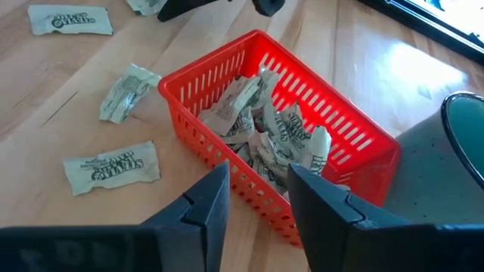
<question>How do I reposition the tool tip sideways and up or down so it's aimed at the pale packet at pixel <66, 19>?
a: 162 mm to the left, 75 mm up
b: 162 mm to the left, 75 mm down
c: 162 mm to the right, 75 mm up
d: 162 mm to the right, 75 mm down</question>
<answer>a: 162 mm to the left, 75 mm up</answer>
<question>Along the approach vector, what's the offset from the TCP to the pale packet at pixel <66, 19>?
a: 92 mm
b: 41 mm
c: 62 mm
d: 138 mm</question>
<answer>d: 138 mm</answer>
